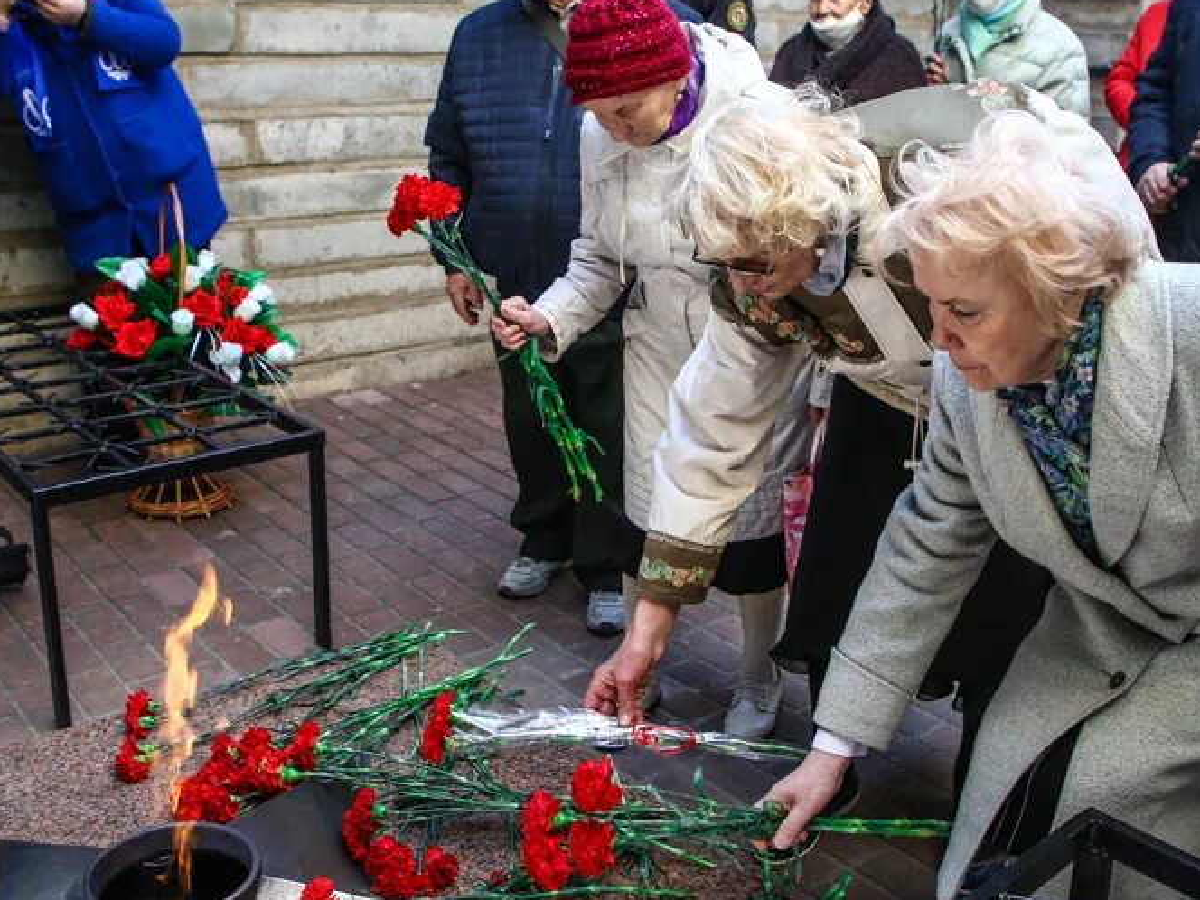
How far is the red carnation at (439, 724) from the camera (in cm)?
250.6
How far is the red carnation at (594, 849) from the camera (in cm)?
212.5
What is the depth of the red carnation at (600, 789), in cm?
213.7
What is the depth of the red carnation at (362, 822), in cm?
228.3
